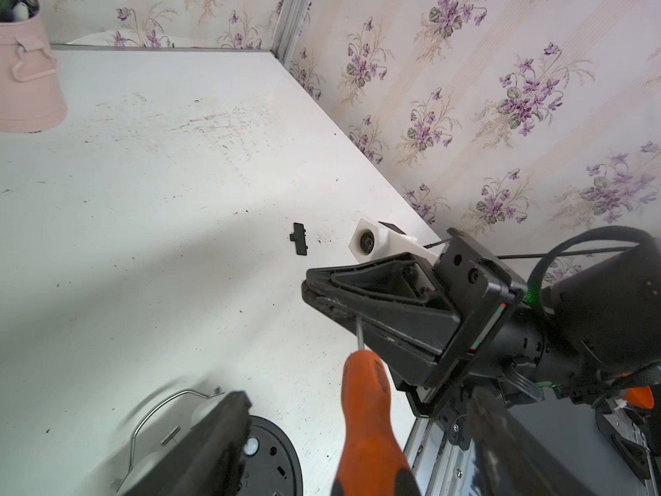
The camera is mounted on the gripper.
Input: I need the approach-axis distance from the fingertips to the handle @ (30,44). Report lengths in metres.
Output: 0.261 metres
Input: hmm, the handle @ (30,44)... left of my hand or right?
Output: Left
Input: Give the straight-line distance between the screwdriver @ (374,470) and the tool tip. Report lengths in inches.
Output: 1.0 inches
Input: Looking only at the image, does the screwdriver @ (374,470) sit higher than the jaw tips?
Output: No
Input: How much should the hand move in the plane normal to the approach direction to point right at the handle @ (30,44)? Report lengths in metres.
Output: Left 0.320 metres; up 0.130 metres
